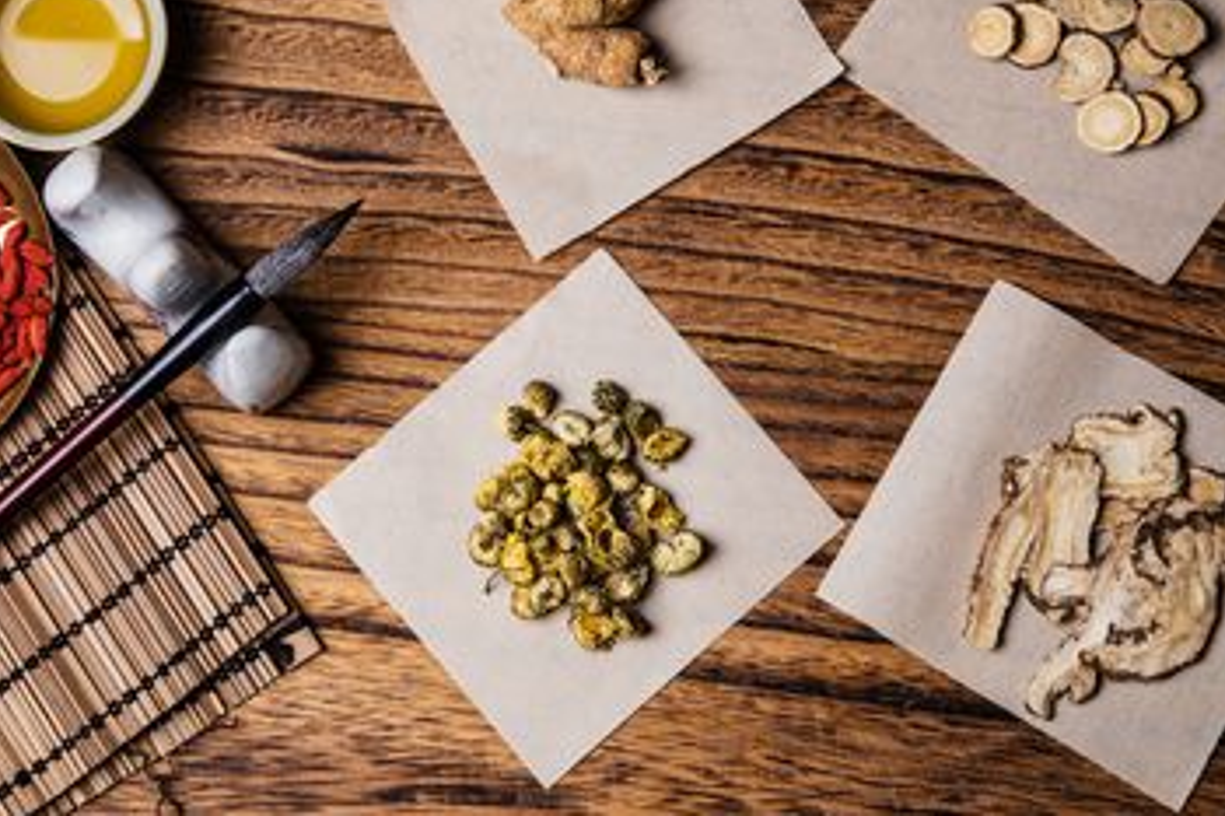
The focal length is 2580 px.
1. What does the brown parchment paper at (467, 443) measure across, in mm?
124 millimetres
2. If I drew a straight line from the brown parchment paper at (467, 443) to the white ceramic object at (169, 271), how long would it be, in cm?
12.3 centimetres
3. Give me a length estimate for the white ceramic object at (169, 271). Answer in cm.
10.8 centimetres
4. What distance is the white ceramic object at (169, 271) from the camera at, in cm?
84.5 centimetres
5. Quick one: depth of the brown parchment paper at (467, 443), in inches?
35.0 inches
